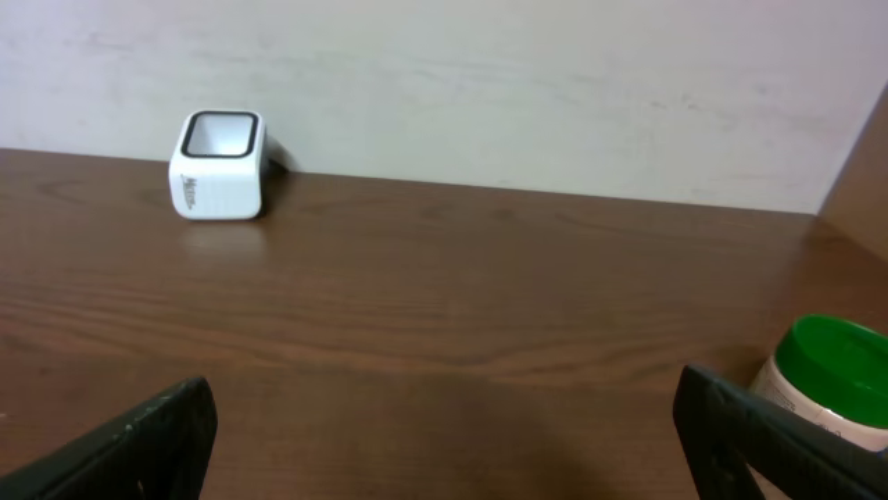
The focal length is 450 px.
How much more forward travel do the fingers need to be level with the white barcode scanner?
37.3 cm
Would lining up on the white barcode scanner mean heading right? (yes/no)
no
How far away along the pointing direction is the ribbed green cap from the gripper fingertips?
13.4 cm
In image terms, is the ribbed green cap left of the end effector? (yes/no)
no
